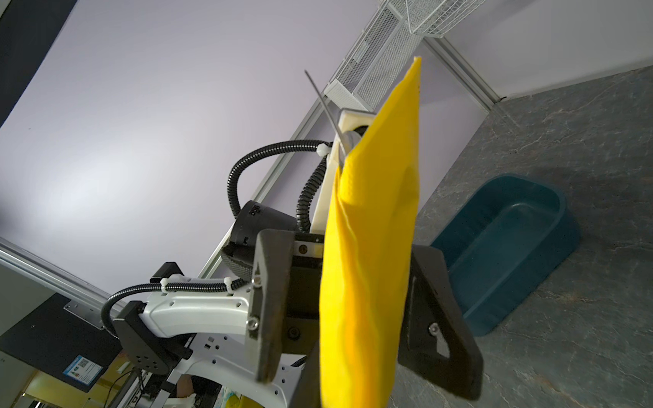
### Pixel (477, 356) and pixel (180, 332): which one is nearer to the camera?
pixel (477, 356)

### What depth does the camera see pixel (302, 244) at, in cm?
16.8

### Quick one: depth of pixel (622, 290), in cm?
27.4

